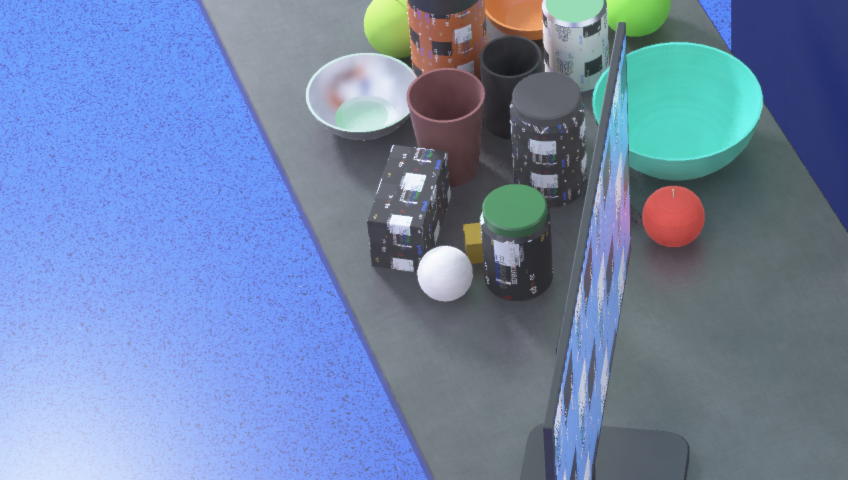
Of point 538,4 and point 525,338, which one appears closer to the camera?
point 525,338

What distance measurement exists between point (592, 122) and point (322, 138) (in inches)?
12.19

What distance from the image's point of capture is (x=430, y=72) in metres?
3.75

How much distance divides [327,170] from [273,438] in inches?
29.10

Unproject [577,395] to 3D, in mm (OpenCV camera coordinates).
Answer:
(143, 145, 3124)

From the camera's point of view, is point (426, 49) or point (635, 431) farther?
point (426, 49)

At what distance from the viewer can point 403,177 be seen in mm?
3693

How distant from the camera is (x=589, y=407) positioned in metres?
3.24

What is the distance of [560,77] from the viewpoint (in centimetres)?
368.8

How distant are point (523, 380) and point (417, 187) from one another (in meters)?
0.26

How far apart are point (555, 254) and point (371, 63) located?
352mm

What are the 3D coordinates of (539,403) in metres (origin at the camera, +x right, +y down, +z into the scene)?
(0.122, 0.173, 3.550)

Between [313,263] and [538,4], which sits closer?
[538,4]

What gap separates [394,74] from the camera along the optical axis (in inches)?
152.48

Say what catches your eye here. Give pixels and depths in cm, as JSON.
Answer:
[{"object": "cup", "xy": [449, 118], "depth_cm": 379.0}, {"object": "bowl", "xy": [361, 95], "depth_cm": 388.5}]

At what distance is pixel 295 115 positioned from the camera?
12.716ft

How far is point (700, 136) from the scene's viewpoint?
12.487 feet

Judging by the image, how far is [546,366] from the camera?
3.59 m
